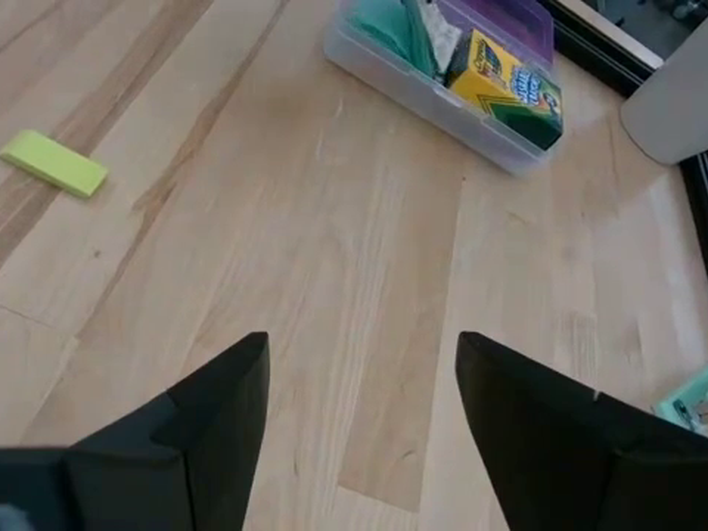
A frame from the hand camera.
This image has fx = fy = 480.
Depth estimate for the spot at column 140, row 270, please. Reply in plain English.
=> The z-distance from the camera to the spot at column 140, row 270 is 9.3 inches.
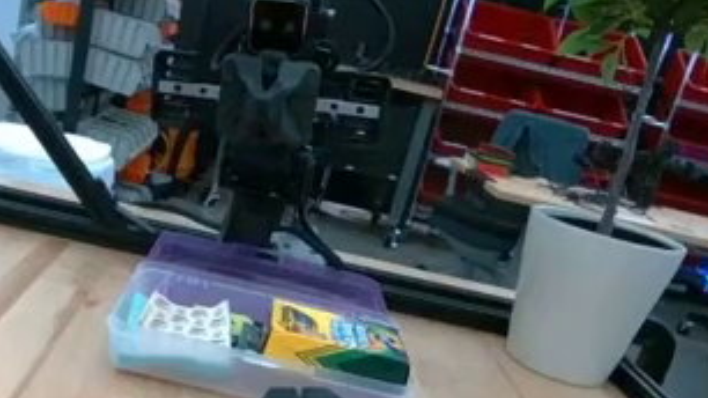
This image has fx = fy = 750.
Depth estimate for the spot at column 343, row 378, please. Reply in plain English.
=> The z-distance from the camera to the spot at column 343, row 378 is 19.4 inches.
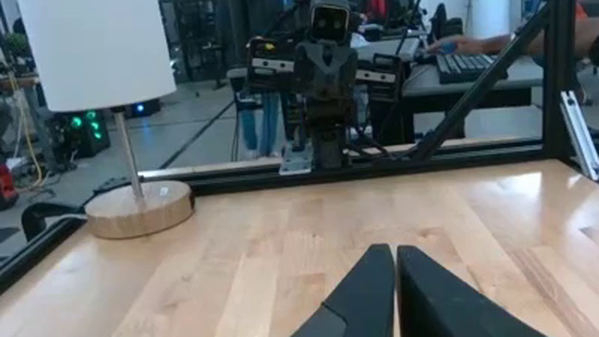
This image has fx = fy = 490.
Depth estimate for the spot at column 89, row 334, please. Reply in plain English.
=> The z-distance from the camera to the spot at column 89, row 334 is 17.5 inches.
